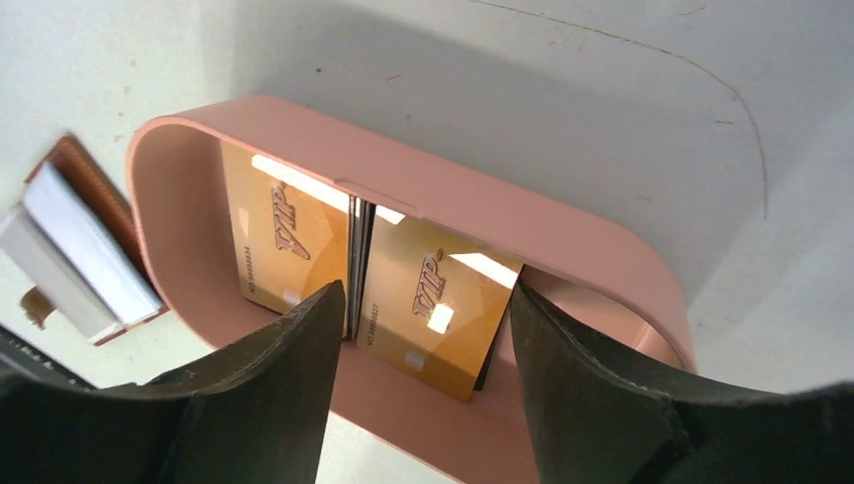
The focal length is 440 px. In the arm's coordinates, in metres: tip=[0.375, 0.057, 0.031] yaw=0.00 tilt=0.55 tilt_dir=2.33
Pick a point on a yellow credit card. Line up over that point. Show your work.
Yellow credit card: at (440, 281)
Where the gripper would land: (430, 285)
Gap right in the image ≈ 0.004 m
Gap up in the image ≈ 0.003 m
Image right, in the arm's axes = (cos(yaw), sin(yaw)) = (cos(0.00), sin(0.00)) = (1.000, 0.000)
Image up, in the arm's axes = (-sin(yaw), cos(yaw)) = (0.000, 1.000)
Move = gap right × image right + gap up × image up = 0.004 × (1.000, 0.000) + 0.003 × (0.000, 1.000) = (0.004, 0.003) m
New position = tip + move = (0.375, 0.057) + (0.004, 0.003) = (0.379, 0.060) m
Distance to move = √(0.004² + 0.003²) = 0.005 m
Lined up to begin with (within 0.02 m)? 0.005 < 0.02, so yes
